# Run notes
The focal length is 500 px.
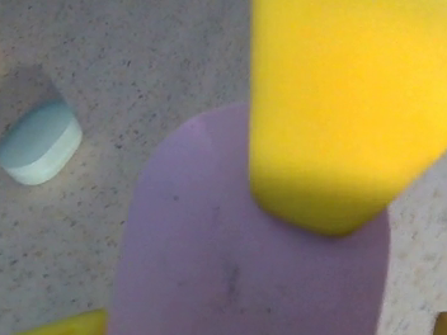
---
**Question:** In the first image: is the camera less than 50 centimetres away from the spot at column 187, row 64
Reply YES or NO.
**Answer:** YES

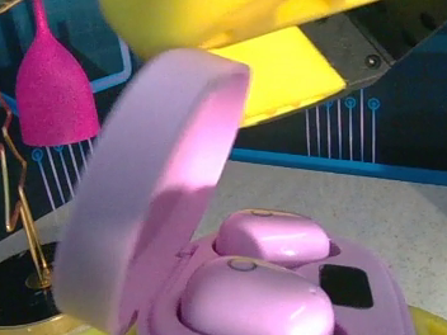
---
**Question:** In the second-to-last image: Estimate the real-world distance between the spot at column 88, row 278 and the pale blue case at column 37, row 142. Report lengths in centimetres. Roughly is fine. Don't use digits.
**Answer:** ten centimetres

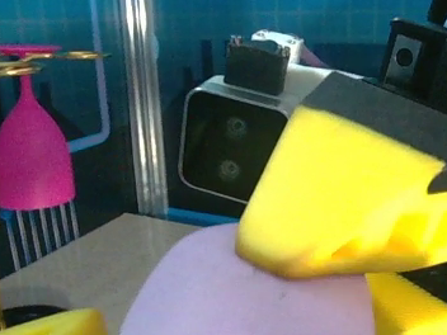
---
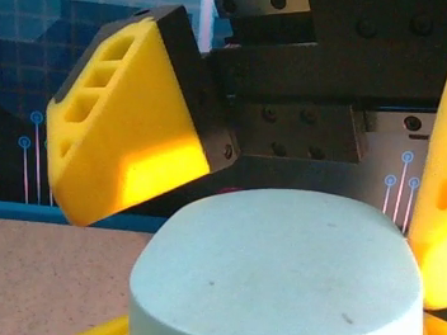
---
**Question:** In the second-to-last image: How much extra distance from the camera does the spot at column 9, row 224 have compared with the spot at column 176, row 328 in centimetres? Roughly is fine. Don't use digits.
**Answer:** sixty-three centimetres

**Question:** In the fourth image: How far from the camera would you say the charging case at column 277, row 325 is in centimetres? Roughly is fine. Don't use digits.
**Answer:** six centimetres

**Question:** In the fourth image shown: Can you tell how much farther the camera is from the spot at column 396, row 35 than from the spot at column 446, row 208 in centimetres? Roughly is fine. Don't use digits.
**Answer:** six centimetres

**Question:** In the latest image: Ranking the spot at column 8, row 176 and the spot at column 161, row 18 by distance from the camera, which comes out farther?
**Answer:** the spot at column 8, row 176

